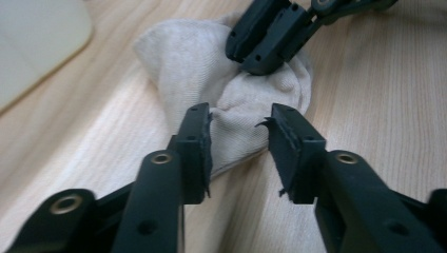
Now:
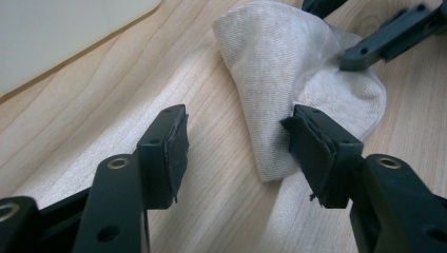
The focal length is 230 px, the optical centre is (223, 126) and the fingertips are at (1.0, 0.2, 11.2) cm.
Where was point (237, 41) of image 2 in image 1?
[155, 61]
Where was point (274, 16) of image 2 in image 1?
[179, 32]
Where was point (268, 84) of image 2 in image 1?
[177, 95]
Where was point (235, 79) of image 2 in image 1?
[160, 96]
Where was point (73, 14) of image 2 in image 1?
out of view
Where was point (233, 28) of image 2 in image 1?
[148, 50]
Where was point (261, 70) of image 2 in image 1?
[171, 83]
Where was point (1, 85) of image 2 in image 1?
out of view
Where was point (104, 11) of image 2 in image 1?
[24, 59]
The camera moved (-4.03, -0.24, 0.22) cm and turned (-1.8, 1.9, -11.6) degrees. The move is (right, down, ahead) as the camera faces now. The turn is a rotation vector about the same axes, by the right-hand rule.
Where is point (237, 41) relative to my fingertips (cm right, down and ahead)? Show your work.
Same point in image 1: (155, 61)
Lens distortion: small
Corrected for the turn = (155, 61) rotated by (1.8, -1.9, 11.6) degrees = (161, 39)
Shift in x = 161 - 237 = -76 px
Pixels from centre = 161 - 223 = -62 px
Depth = (focal length · move right - pixels from centre · move ahead) / shift = (230 · (-4.03) - (-62) · 0.22) / (-76) = (-926.9 - (-13.64)) / (-76) = -913.26 / (-76) = 12.0 cm
Right of the camera = (x - centre x) · depth / focal length = (237 - 223) · 12.0 / 230 = 0.7 cm
Down from the camera = (y - centre y) · depth / focal length = (41 - 126) · 12.0 / 230 = -4.4 cm
From the fingertips = (right, down, depth) - fingertips = (0.7, -4.4, 12.0) - (1.0, 0.2, 11.2) = (-0.3, -4.6, 0.8) cm
Between the fingers? no
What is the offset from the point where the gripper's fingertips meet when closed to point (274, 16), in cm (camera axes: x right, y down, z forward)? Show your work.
Same point in image 1: (179, 32)
Lens distortion: small
Corrected for the turn = (179, 32) rotated by (1.8, -1.9, 11.6) degrees = (191, 15)
Shift in x = 191 - 274 = -83 px
Pixels from centre = 191 - 223 = -32 px
Depth = (focal length · move right - pixels from centre · move ahead) / shift = (230 · (-4.03) - (-32) · 0.22) / (-83) = (-926.9 - (-7.04)) / (-83) = -919.86 / (-83) = 11.1 cm
Right of the camera = (x - centre x) · depth / focal length = (274 - 223) · 11.1 / 230 = 2.5 cm
Down from the camera = (y - centre y) · depth / focal length = (16 - 126) · 11.1 / 230 = -5.3 cm
From the fingertips = (right, down, depth) - fingertips = (2.5, -5.3, 11.1) - (1.0, 0.2, 11.2) = (1.5, -5.5, -0.1) cm
Between the fingers? no
